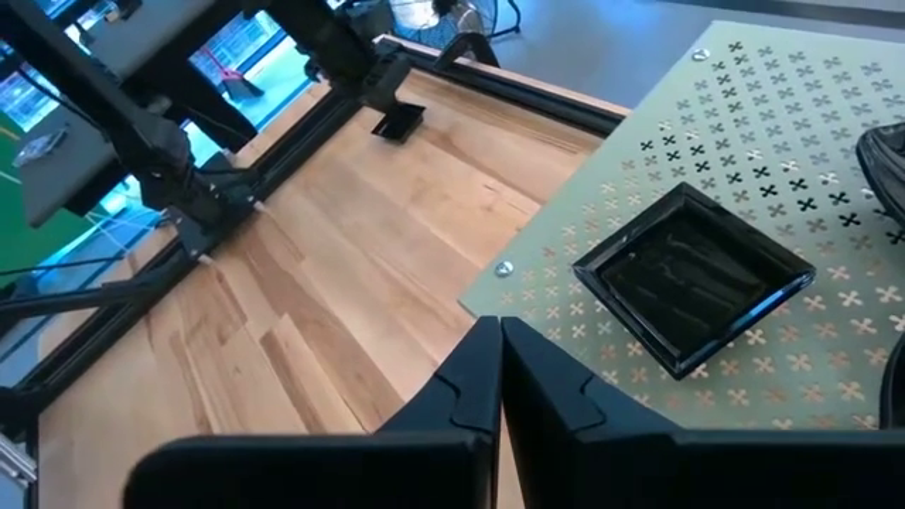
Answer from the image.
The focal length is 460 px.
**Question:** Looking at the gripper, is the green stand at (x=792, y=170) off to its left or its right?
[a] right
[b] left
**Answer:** [a] right

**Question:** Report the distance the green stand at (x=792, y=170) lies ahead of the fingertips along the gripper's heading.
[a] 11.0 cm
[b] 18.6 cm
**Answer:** [a] 11.0 cm

